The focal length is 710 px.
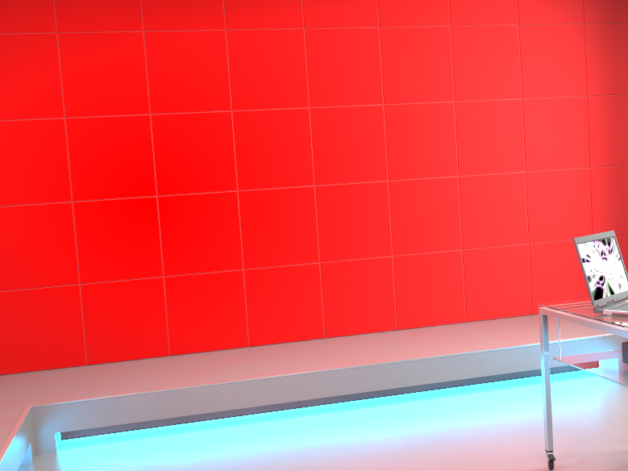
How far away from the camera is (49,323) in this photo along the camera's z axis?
4.28m

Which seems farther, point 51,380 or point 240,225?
point 240,225

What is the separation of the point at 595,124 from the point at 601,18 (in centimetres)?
74

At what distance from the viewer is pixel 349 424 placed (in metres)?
3.70

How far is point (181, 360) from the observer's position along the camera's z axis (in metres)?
4.32

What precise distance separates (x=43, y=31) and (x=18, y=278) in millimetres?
1463

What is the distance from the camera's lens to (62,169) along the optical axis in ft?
14.0

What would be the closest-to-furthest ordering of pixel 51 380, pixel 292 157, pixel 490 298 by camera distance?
pixel 51 380 < pixel 292 157 < pixel 490 298

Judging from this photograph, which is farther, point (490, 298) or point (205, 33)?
point (490, 298)

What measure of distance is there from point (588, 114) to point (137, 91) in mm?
3088

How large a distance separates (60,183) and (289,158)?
140 cm

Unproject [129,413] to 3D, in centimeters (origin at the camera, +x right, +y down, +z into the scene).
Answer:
(-94, 91, 363)

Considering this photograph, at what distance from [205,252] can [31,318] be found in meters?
1.11

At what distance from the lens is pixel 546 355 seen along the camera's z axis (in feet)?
9.68

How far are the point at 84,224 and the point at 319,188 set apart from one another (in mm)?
1480

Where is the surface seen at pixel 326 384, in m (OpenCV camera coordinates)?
(0.07, 0.81, 3.86)

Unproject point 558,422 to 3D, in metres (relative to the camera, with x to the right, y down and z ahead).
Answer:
(1.21, 0.92, 3.53)

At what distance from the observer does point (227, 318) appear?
178 inches

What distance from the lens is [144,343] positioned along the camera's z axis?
441 centimetres

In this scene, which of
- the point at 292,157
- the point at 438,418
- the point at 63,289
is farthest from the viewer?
the point at 292,157

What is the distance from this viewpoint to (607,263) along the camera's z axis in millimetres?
2808

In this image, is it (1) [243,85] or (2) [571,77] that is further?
(2) [571,77]

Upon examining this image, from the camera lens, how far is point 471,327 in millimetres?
4744
